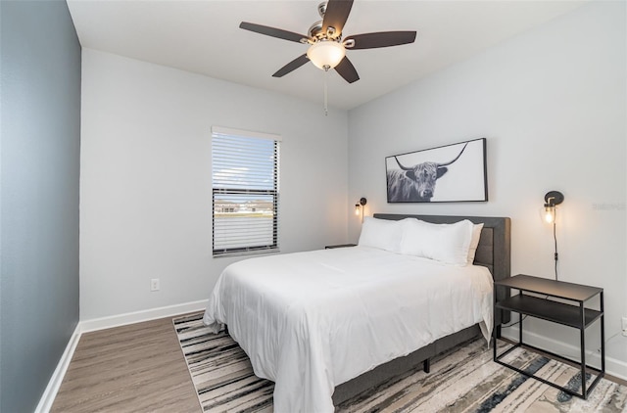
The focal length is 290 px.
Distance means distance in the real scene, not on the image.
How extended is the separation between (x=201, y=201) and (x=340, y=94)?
231 cm

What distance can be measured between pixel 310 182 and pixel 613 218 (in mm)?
3098

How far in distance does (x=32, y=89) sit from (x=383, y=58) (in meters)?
2.78

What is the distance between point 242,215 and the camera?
3.66 meters

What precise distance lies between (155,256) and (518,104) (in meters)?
3.89

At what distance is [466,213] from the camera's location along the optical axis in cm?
297

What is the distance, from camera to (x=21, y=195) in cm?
138

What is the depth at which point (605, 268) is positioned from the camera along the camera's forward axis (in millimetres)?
2102

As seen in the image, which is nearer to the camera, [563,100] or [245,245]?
[563,100]

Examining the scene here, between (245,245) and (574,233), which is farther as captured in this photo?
(245,245)

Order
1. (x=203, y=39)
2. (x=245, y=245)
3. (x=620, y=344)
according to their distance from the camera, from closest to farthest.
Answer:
(x=620, y=344) < (x=203, y=39) < (x=245, y=245)

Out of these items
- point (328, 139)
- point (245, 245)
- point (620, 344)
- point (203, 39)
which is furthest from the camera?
point (328, 139)

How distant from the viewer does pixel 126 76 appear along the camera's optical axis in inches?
116

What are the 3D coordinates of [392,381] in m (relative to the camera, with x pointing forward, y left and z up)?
(1.97, -0.54, -1.21)

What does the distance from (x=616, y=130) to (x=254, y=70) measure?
324 centimetres

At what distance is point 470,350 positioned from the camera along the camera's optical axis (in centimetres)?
238

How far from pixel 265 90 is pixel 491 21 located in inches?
100

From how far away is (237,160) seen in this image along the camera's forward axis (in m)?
3.61

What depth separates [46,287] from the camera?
1.74 metres

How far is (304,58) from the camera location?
2.18m

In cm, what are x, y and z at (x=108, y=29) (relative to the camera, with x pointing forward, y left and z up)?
(249, 179, 155)

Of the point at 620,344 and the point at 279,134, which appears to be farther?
the point at 279,134

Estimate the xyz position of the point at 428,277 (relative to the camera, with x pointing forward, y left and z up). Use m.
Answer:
(2.11, -0.85, -0.53)
